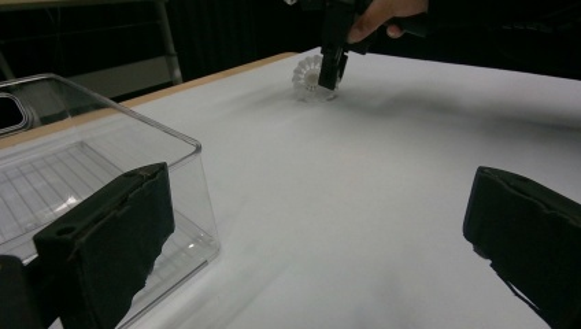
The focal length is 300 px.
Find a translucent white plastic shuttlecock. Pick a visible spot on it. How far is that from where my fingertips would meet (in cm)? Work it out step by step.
Where the fingertips would meet: at (315, 184), depth ~ 11.4 cm
Translucent white plastic shuttlecock: at (308, 92), depth ~ 42.1 cm
Ahead = object depth - fingertip depth = 42.1 - 11.4 = 30.7 cm
Right of the fingertips ~ 1.6 cm
Down from the fingertips ~ -11.0 cm
Total distance = sqrt(ahead**2 + right**2 + down**2) = sqrt(30.7**2 + 1.6**2 + (-11.0)**2) = 32.7 cm
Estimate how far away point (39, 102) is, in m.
0.299
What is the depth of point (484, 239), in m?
0.081
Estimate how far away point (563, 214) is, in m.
0.061
